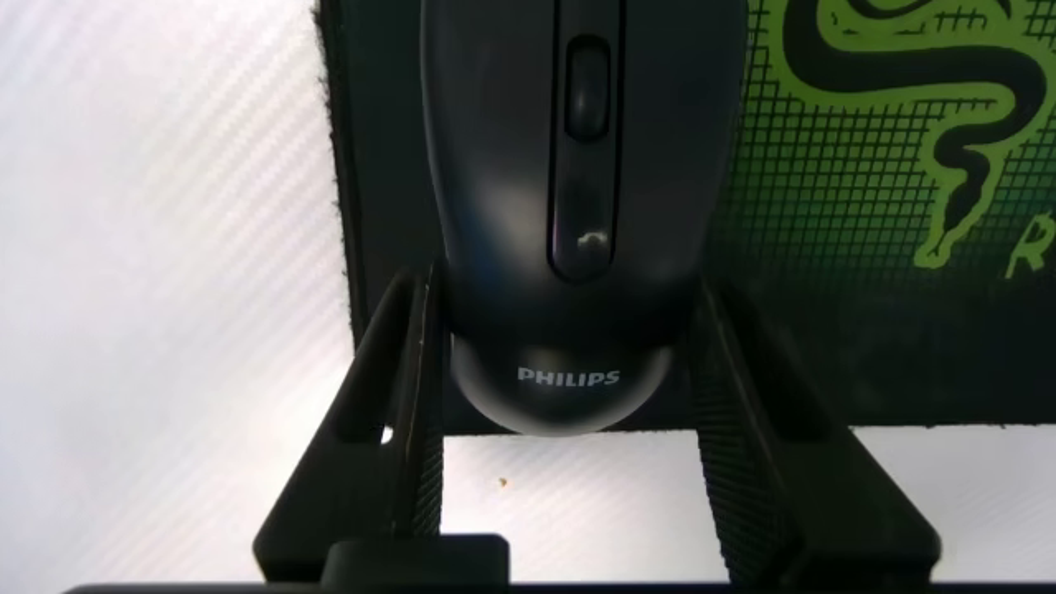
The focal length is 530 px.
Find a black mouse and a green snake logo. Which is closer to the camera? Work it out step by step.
Black mouse: at (581, 89), depth ≈ 8.6 cm
Green snake logo: at (860, 56), depth ≈ 12.6 cm
Compare the depths: 8.6 < 12.6
Closer: black mouse
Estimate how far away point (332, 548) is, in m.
0.063
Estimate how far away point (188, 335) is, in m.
0.147
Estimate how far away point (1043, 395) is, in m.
0.168
